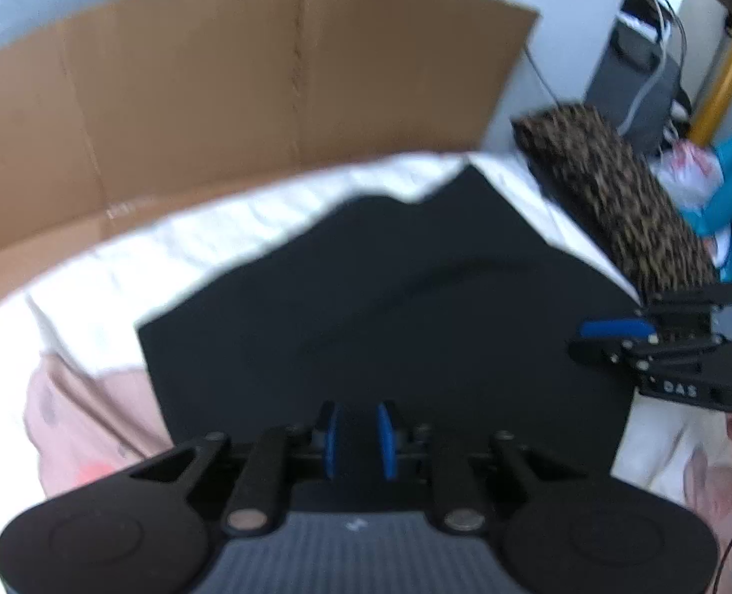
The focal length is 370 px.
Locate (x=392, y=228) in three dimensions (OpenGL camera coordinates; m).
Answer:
(0.017, 0.046, -0.247)

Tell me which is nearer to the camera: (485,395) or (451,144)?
(485,395)

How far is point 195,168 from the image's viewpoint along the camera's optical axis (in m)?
0.316

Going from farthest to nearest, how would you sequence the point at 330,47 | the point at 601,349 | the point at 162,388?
the point at 330,47
the point at 601,349
the point at 162,388

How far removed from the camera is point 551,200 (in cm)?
35.9

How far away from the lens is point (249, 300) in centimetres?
21.1

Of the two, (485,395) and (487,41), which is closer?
(485,395)

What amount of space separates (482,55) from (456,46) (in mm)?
33

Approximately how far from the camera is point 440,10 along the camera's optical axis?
24.2 cm

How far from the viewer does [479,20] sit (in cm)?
25.6

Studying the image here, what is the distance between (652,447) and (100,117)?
536 millimetres

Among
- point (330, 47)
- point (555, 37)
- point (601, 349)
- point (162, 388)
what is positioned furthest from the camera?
point (555, 37)

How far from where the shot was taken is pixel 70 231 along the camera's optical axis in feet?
0.958

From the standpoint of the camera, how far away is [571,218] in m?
0.336

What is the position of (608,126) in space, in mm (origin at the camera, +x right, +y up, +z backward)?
(323, 234, -384)

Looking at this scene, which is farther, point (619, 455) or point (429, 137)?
point (429, 137)

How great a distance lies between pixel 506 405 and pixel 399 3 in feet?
1.006

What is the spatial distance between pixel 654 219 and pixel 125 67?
1.634ft

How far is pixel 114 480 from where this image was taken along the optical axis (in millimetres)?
58

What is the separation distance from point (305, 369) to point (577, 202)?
0.302 metres

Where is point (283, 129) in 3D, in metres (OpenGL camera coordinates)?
(-0.076, 0.158, -0.320)

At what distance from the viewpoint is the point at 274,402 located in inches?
7.14

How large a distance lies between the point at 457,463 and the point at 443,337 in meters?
0.146
